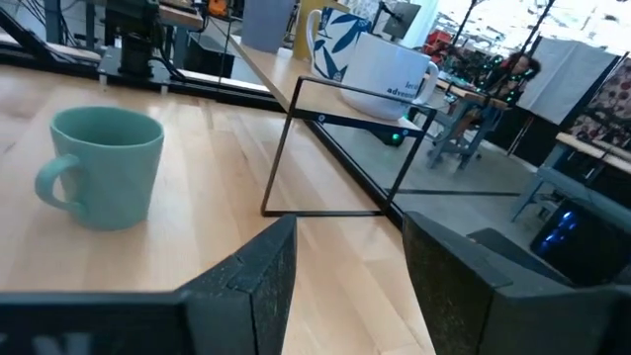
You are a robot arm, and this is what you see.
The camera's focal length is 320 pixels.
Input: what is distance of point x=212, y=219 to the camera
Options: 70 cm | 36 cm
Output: 36 cm
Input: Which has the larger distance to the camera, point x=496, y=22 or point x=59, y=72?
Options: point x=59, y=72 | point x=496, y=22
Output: point x=496, y=22
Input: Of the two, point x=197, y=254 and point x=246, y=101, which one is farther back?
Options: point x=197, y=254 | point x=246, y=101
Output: point x=246, y=101
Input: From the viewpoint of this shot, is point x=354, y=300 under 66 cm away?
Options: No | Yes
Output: Yes
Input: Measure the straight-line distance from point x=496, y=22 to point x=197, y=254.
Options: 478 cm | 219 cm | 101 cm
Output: 478 cm
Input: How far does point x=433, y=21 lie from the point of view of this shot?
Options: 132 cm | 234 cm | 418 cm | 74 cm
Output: 418 cm
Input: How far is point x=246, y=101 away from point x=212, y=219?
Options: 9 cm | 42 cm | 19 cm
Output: 42 cm
